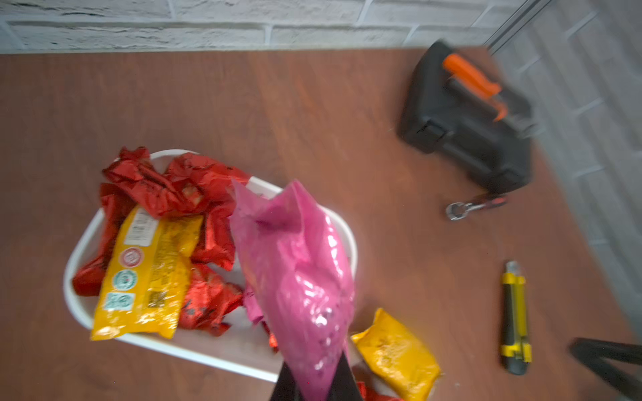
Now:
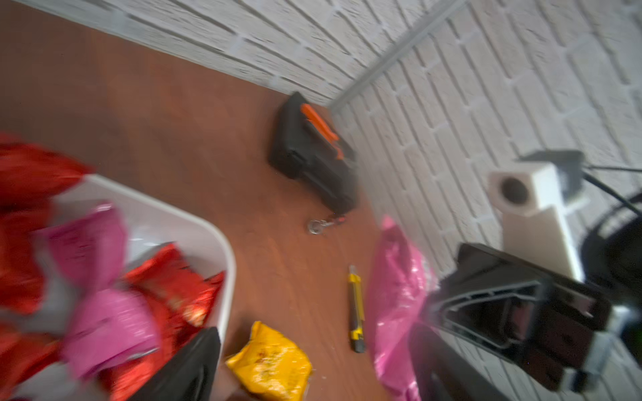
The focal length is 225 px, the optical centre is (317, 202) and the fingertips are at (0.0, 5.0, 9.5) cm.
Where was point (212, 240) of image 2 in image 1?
[338, 228]
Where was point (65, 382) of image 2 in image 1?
[245, 319]
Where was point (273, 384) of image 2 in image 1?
[394, 373]
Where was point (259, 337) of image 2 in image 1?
[381, 323]
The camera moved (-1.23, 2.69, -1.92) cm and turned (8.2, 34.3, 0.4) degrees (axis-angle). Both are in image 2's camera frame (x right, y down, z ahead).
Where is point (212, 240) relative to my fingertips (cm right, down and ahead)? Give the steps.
Same point in image 1: (338, 228)
Lens distortion: small
With the camera's turn undone = (338, 228) rotated by (-8.2, -34.3, -0.4) degrees = (191, 269)
Shift in y = 269 - 240 = 29 px
Pixels from centre = 269 - 202 = 67 px
Depth = (focal length * move down - pixels from centre * move ahead) / shift = (225 * 2.69 - 67 * (-1.92)) / 29 = (605.25 - (-128.64)) / 29 = 733.89 / 29 = 25.3 cm
Right of the camera ≈ -11.8 cm
Down from the camera ≈ 3.9 cm
Offset = (right, down, depth) - fingertips = (-11.8, 3.9, 25.3) - (0.0, 5.0, 9.5) = (-11.8, -1.1, 15.8) cm
Would the fingertips close on that exact spot? no
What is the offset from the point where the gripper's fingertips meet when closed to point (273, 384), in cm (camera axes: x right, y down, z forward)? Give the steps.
Same point in image 1: (394, 373)
Lens distortion: small
With the camera's turn undone = (394, 373) rotated by (-8.2, -34.3, -0.4) degrees = (257, 425)
Shift in y = 425 - 384 = 41 px
Pixels from centre = 425 - 202 = 223 px
Depth = (focal length * move down - pixels from centre * move ahead) / shift = (225 * 2.69 - 223 * (-1.92)) / 41 = (605.25 - (-428.16)) / 41 = 1033.41 / 41 = 25.2 cm
Right of the camera ≈ -4.9 cm
Down from the camera ≈ 19.2 cm
Offset = (right, down, depth) - fingertips = (-4.9, 19.2, 25.2) - (0.0, 5.0, 9.5) = (-4.9, 14.2, 15.7) cm
Would the fingertips close on that exact spot? no
